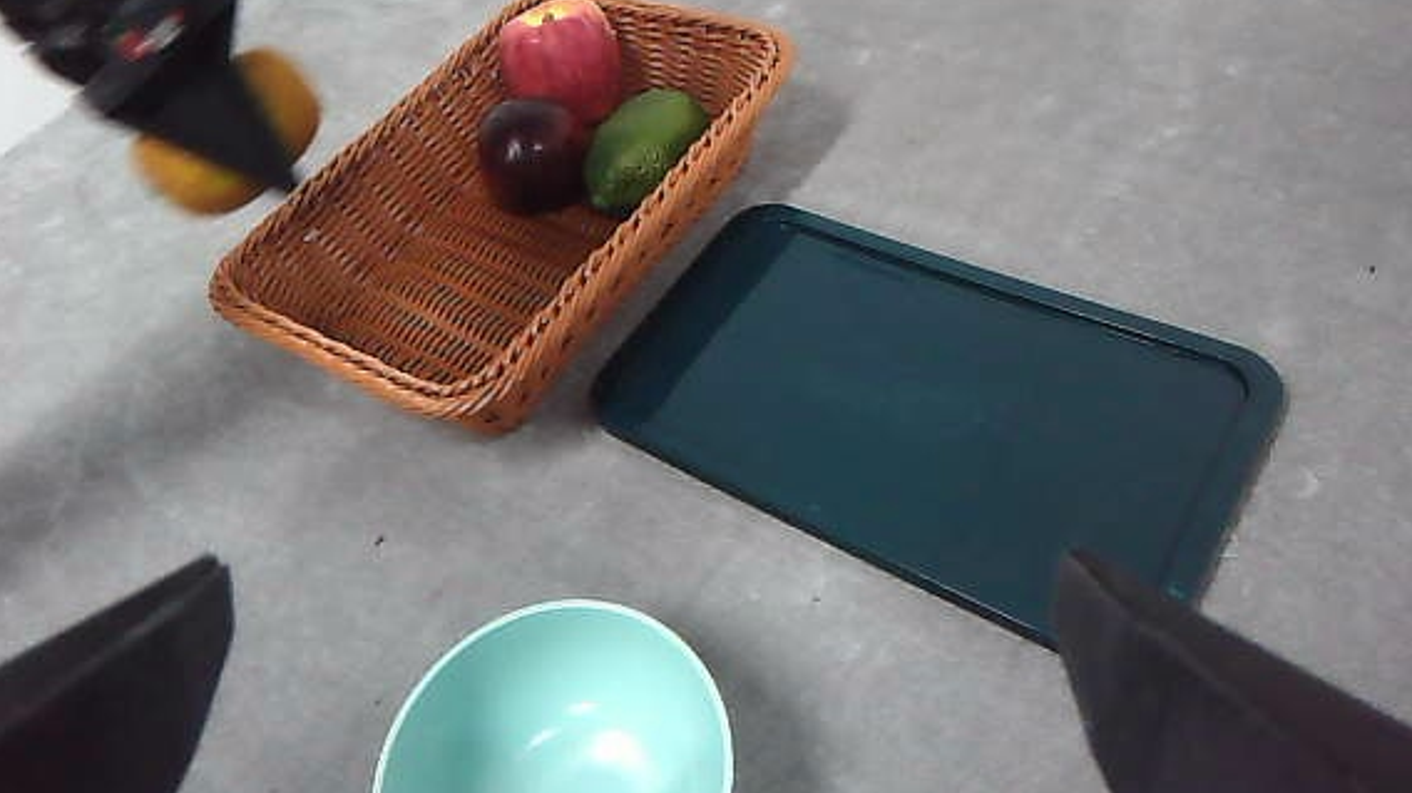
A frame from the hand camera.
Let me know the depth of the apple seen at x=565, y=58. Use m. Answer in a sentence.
The apple seen at x=565, y=58 is at a depth of 0.614 metres.
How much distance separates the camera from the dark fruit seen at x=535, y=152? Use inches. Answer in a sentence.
Looking through the camera, the dark fruit seen at x=535, y=152 is about 22.9 inches away.
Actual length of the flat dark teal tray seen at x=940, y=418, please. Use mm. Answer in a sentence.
The true length of the flat dark teal tray seen at x=940, y=418, not its pixel size, is 272 millimetres.
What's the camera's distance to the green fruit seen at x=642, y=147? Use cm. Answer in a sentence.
The camera sees the green fruit seen at x=642, y=147 at a depth of 56.9 centimetres.
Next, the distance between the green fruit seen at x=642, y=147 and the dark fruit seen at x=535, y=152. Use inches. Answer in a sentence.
A string stretched from the green fruit seen at x=642, y=147 to the dark fruit seen at x=535, y=152 would measure 2.2 inches.
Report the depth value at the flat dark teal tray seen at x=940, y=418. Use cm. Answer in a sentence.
The depth of the flat dark teal tray seen at x=940, y=418 is 48.8 centimetres.
